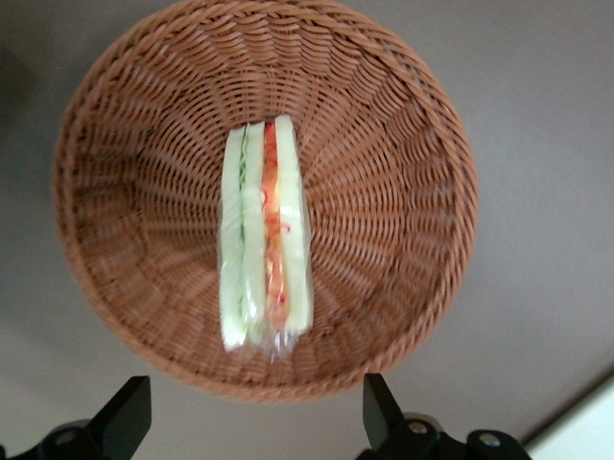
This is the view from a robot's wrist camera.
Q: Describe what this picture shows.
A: A plastic-wrapped sandwich with white bread and green and red-orange fillings lies in a round brown woven basket on a grey surface, with two black gripper fingers at the bottom edge.
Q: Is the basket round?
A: Yes, it is.
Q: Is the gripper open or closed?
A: Open.
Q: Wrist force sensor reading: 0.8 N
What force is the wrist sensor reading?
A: 0.8 N
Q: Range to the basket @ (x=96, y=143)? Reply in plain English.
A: It's roughly 10.0 inches from the lens.
